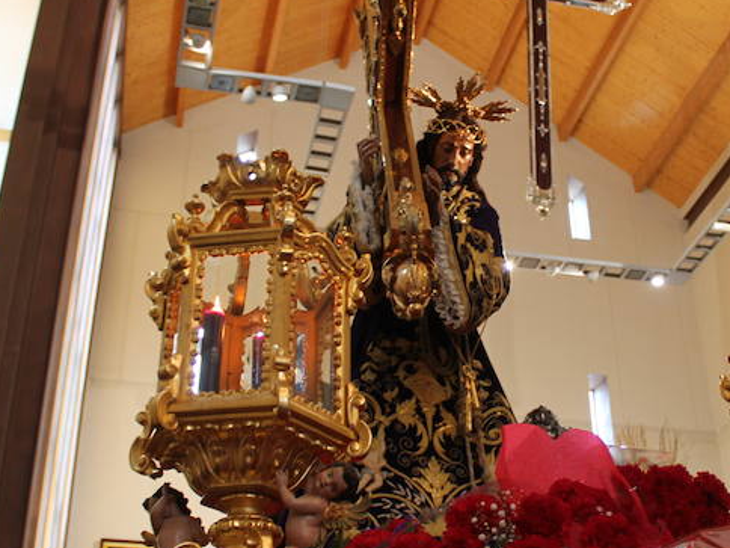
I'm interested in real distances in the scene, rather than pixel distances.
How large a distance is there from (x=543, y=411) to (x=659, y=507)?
1115 millimetres

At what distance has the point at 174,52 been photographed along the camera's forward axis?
9.66 m

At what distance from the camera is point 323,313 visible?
7.19ft

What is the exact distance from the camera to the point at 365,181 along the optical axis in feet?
9.49

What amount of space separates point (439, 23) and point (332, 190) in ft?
7.53

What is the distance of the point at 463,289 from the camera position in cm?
276

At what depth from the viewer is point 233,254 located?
2.20m

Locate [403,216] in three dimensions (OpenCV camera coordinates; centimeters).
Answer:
(9, -13, 266)

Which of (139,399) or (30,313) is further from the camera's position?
(139,399)

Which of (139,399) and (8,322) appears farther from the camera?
(139,399)

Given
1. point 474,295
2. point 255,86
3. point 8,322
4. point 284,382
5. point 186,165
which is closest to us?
point 284,382

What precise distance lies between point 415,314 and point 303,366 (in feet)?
1.85

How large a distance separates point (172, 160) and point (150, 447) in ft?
26.9

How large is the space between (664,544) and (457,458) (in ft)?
4.80

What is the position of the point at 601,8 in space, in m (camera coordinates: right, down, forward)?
(1.59, -1.79, 7.82)

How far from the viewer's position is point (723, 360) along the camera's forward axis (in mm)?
10060

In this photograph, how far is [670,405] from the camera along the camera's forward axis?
1004 centimetres

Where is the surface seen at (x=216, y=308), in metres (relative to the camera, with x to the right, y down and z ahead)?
(-0.26, 0.06, 2.12)

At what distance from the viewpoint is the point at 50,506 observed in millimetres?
5312

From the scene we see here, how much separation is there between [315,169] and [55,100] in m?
4.04

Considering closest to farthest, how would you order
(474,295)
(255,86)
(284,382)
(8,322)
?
(284,382)
(474,295)
(8,322)
(255,86)

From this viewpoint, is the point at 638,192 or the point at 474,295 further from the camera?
the point at 638,192

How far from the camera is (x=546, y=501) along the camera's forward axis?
1.25m
